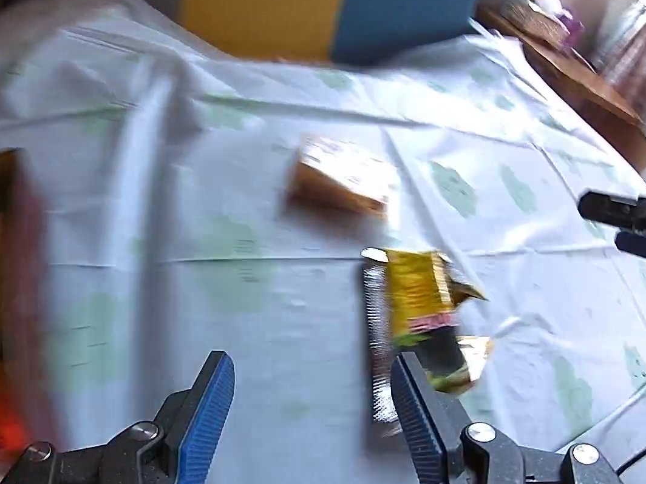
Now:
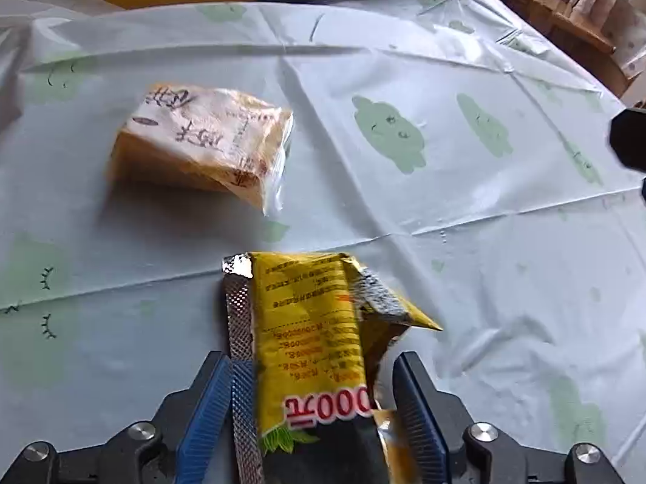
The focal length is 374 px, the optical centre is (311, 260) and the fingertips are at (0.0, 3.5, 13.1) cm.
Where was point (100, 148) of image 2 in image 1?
[271, 170]
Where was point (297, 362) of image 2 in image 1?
[415, 301]
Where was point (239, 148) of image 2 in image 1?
[372, 186]
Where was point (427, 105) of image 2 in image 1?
[479, 172]
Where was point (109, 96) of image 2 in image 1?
[268, 134]
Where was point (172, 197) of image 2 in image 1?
[326, 210]
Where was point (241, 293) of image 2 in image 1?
[376, 269]
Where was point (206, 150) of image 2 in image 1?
[355, 184]
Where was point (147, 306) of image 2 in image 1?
[317, 272]
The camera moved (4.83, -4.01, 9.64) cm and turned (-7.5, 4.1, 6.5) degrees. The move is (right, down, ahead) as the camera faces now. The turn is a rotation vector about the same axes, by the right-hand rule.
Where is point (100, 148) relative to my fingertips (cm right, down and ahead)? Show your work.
In image 1: (271, 170)
Lens distortion: too large to triangulate
Estimated depth ≈ 16.1 cm
Right of the camera ≈ -10.7 cm
Down from the camera ≈ -5.7 cm
Offset = (right, down, depth) − fingertips = (-10.7, -5.7, 16.1) − (0.0, 3.5, 13.1) = (-10.7, -9.2, 3.0) cm
Would the fingertips close on that exact spot? no
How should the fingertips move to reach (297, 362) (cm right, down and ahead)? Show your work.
In image 1: (415, 301)
Lens distortion: small
Without the rotation = (415, 301) rotated by (7.5, -4.1, -6.5) degrees = (387, 241)
Parallax in y = 241 − 362 = -121 px
Pixels from centre = 241 − 260 = -19 px
Depth = (focal length × move down − pixels from centre × move ahead) / parallax = (374 × (-4.01) − (-19) × 9.64) / (-121) = (-1499.74 − (-183.16)) / (-121) = -1316.58 / (-121) = 10.9 cm
Right of the camera = (x − centre x) × depth / focal length = (297 − 311) × 10.9 / 374 = -0.4 cm
Down from the camera = (y − centre y) × depth / focal length = (362 − 260) × 10.9 / 374 = 3.0 cm
Offset = (right, down, depth) − fingertips = (-0.4, 3.0, 10.9) − (0.0, 3.5, 13.1) = (-0.4, -0.5, -2.2) cm
Would the fingertips close on that exact spot? yes
